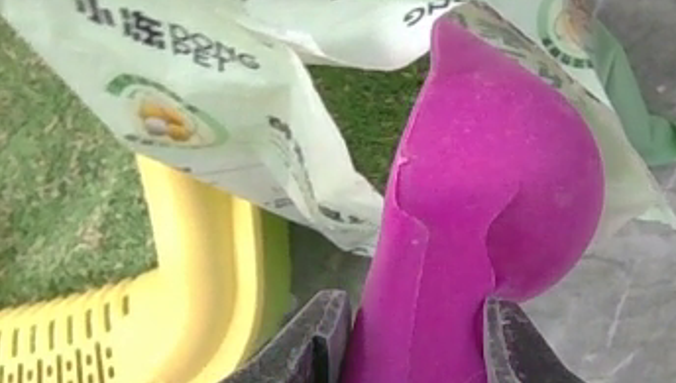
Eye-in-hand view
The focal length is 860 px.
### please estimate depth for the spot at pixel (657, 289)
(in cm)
about 40.9 cm

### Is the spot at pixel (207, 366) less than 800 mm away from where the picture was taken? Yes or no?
yes

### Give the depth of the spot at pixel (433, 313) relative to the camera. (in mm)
about 139 mm

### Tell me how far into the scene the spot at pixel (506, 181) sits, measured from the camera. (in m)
about 0.175 m

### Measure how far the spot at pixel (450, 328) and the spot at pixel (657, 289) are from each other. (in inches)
about 12.1 in

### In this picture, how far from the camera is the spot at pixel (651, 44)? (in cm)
about 42.1 cm

